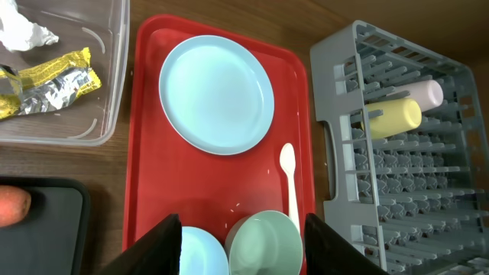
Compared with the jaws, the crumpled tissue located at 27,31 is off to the left.
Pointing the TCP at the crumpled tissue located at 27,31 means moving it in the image up.
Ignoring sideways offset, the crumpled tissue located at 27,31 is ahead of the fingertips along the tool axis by 212 millimeters.
